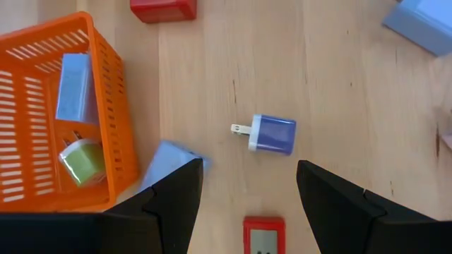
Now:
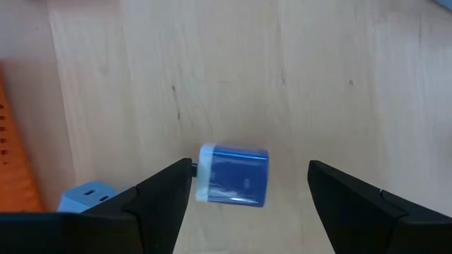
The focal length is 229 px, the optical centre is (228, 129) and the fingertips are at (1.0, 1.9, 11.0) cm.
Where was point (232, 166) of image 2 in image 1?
[272, 126]
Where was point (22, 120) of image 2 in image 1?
[130, 97]
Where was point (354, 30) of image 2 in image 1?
[353, 52]
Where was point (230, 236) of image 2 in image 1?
[264, 184]
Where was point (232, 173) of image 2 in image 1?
[272, 131]
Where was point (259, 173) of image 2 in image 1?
[290, 131]
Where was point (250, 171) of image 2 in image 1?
[284, 130]
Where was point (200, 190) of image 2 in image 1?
[252, 141]
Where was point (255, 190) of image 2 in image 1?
[286, 142]
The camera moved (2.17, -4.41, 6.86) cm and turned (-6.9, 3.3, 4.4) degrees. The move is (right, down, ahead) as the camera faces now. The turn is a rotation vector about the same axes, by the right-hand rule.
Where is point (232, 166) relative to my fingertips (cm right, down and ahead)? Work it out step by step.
Match in image 1: (272, 126)
Lens distortion: small
Corrected for the turn = (272, 126) rotated by (6.9, -3.3, -4.4) degrees = (257, 96)
Disparity in y = 96 − 166 = -70 px
Pixels from centre = 96 − 129 = -33 px
Depth = (focal length × move down − pixels from centre × move ahead) ÷ disparity = (229 × (-4.41) − (-33) × 6.86) ÷ (-70) = (-1009.89 − (-226.38)) ÷ (-70) = -783.51 ÷ (-70) = 11.2 cm
Right of the camera = (x − centre x) × depth ÷ focal length = (232 − 228) × 11.2 ÷ 229 = 0.2 cm
Down from the camera = (y − centre y) × depth ÷ focal length = (166 − 129) × 11.2 ÷ 229 = 1.8 cm
From the fingertips = (right, down, depth) − fingertips = (0.2, 1.8, 11.2) − (1.0, 1.9, 11.0) = (-0.8, -0.1, 0.2) cm
Is that point where the fingertips would close? yes
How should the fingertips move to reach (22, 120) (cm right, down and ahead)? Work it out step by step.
Match in image 1: (130, 97)
Lens distortion: small
Corrected for the turn = (130, 97) rotated by (6.9, -3.3, -4.4) degrees = (108, 76)
Disparity in x = 108 − 22 = 86 px
Pixels from centre = 108 − 228 = -120 px
Depth = (focal length × move right − pixels from centre × move ahead) ÷ disparity = (229 × 2.17 − (-120) × 6.86) ÷ 86 = (496.93 − (-823.2)) ÷ 86 = 1320.13 ÷ 86 = 15.4 cm
Right of the camera = (x − centre x) × depth ÷ focal length = (22 − 228) × 15.4 ÷ 229 = -13.9 cm
Down from the camera = (y − centre y) × depth ÷ focal length = (120 − 129) × 15.4 ÷ 229 = -0.6 cm
From the fingertips = (right, down, depth) − fingertips = (-13.9, -0.6, 15.4) − (1.0, 1.9, 11.0) = (-14.9, -2.5, 4.4) cm
Is that point where the fingertips would close? no
